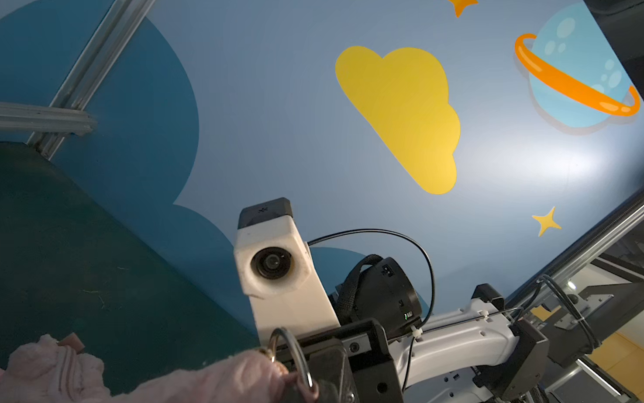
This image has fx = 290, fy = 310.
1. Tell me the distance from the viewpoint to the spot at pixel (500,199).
65.2 cm
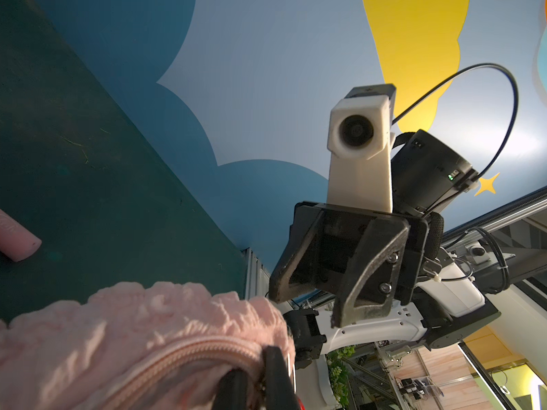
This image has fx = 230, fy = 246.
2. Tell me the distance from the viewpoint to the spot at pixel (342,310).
13.8 cm
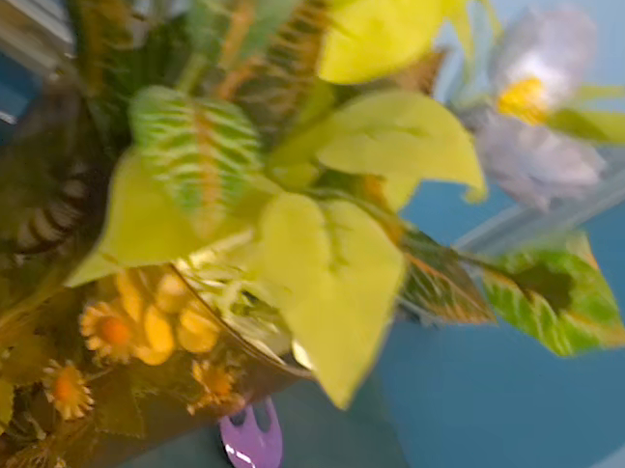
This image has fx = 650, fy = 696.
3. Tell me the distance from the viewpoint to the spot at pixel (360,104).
19.3 cm
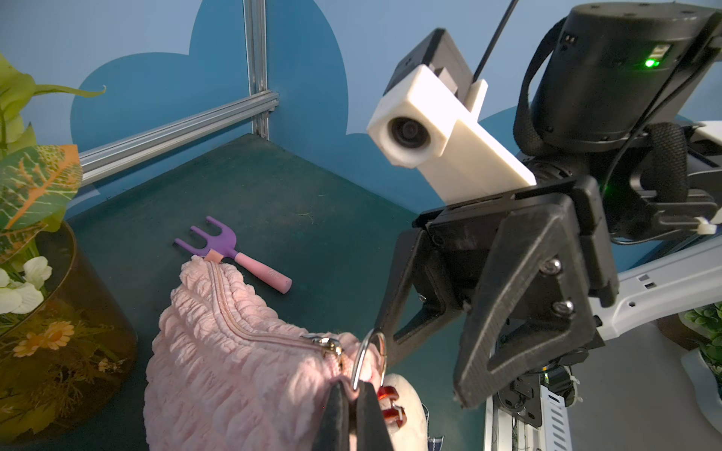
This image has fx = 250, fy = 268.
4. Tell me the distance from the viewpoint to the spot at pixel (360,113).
60.5 cm
